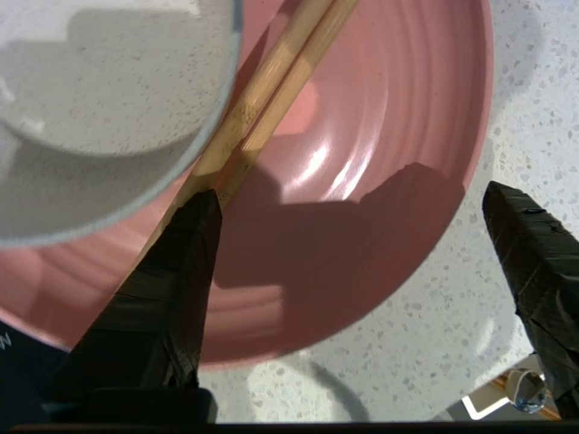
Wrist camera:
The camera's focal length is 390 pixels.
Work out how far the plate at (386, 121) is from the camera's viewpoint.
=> approximately 159 millimeters
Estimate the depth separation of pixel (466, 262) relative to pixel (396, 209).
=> approximately 26 millimeters
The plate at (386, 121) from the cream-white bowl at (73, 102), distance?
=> approximately 119 millimeters
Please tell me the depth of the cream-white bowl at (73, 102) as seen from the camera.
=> approximately 146 millimeters
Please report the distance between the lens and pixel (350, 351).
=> approximately 187 millimeters
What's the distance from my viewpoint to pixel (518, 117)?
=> approximately 173 millimeters
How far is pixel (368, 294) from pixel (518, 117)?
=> approximately 109 millimeters
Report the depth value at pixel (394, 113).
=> approximately 157 millimeters
